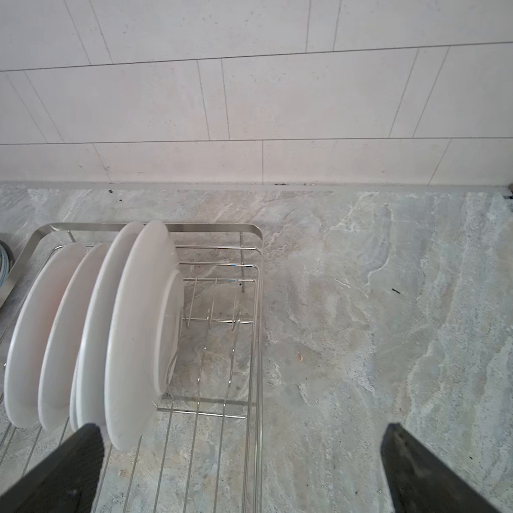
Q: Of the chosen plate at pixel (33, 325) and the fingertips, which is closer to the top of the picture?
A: The chosen plate at pixel (33, 325)
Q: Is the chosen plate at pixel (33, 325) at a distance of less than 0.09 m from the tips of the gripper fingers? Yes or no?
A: No
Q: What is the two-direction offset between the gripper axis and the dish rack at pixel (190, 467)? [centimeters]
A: Left by 5 cm, down by 23 cm
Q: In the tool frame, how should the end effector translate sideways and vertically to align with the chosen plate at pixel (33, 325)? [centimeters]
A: Left by 17 cm, down by 5 cm
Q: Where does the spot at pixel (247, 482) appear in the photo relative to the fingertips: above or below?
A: Below
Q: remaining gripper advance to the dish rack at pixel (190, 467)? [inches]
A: 5 in
